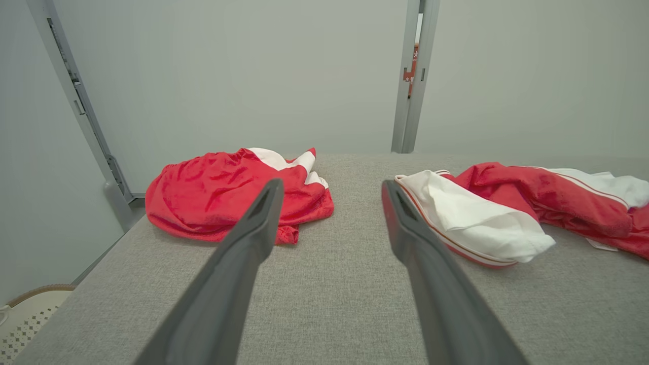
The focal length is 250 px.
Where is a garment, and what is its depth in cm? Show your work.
Position in the image: (204, 190)
Edge pixels: (145, 194), (330, 196)
Size in the image = √((330 - 145)² + (196 - 194)²) = 185 px
Real size ≈ 25.9 cm
Depth = focal length · real size / size in the image = 250 · 25.9 / 185 = 35.0 cm
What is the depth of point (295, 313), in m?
0.214
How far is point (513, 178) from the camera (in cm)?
27.0
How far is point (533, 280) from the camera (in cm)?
23.1
